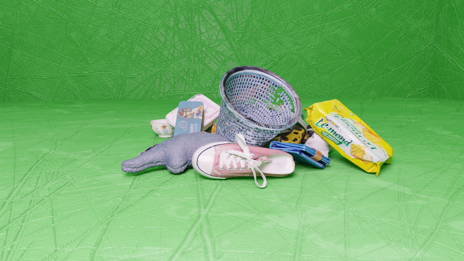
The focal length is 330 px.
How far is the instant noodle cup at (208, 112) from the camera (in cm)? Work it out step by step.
Edges: (166, 114), (218, 114)
True size ≈ 18.6 cm
Size in pixels = 218 - 166 = 52 px
Depth = focal length × true size / size in pixels = 330 × 18.6 / 52 = 118.0 cm
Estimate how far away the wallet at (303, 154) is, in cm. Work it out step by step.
Edges: (272, 141), (329, 164)
True size ≈ 15.5 cm
Size in pixels = √((329 - 272)² + (164 - 141)²) = 61 px
Depth = focal length × true size / size in pixels = 330 × 15.5 / 61 = 83.9 cm
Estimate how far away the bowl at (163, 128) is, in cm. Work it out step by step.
Edges: (151, 128), (174, 128)
True size ≈ 8.7 cm
Size in pixels = 174 - 151 = 23 px
Depth = focal length × true size / size in pixels = 330 × 8.7 / 23 = 124.8 cm
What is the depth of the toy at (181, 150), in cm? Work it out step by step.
Edges: (128, 172), (217, 134)
True size ≈ 24.5 cm
Size in pixels = √((217 - 128)² + (172 - 134)²) = 97 px
Depth = focal length × true size / size in pixels = 330 × 24.5 / 97 = 83.4 cm
